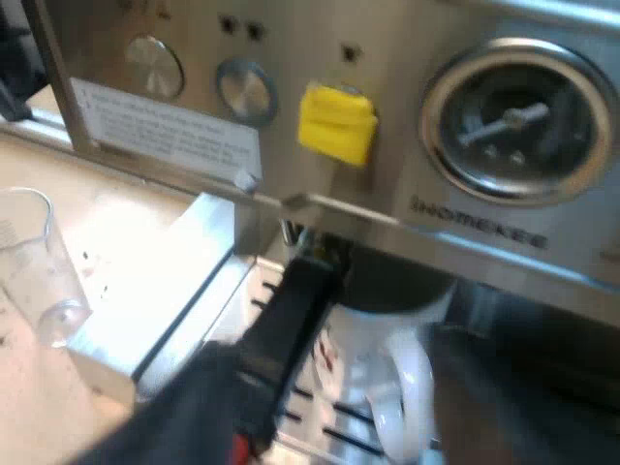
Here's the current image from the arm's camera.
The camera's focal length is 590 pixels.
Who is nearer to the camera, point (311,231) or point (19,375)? point (311,231)
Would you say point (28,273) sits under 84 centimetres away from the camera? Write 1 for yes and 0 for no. 1
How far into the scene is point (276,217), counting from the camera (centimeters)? 20.8
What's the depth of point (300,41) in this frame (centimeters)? 15.2
